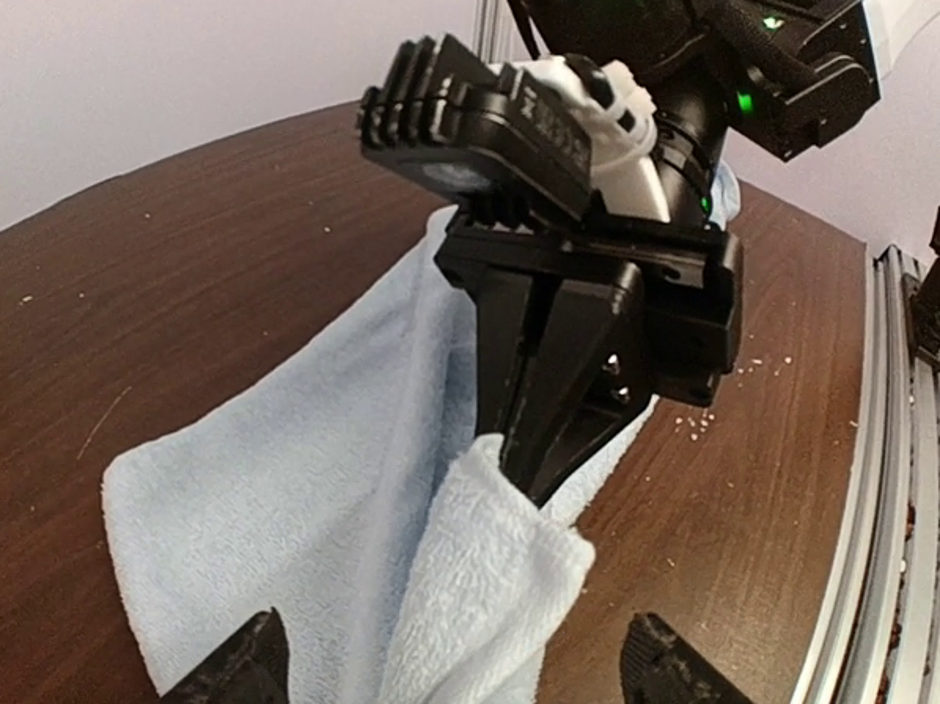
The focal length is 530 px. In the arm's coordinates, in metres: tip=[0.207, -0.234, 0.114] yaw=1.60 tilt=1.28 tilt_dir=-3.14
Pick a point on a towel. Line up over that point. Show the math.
Towel: pixel (337, 497)
Going straight down, the gripper lands at: (452, 663)
Error right in the picture ~ -0.046 m
Error up in the picture ~ 0.097 m
Picture right, in the arm's axes = (cos(yaw), sin(yaw)) = (cos(1.60), sin(1.60)) = (-0.029, 1.000)
Picture up, in the arm's axes = (-sin(yaw), cos(yaw)) = (-1.000, -0.029)
Move = error right * picture right + error up * picture up = -0.046 * (-0.029, 1.000) + 0.097 * (-1.000, -0.029) = (-0.096, -0.049) m
Goal = tip + move = (0.207, -0.234) + (-0.096, -0.049) = (0.111, -0.283) m
Distance to move = sqrt((-0.096)**2 + (-0.049)**2) = 0.108 m
Lined up already (within 0.02 m)? 0.108 >= 0.02, so no
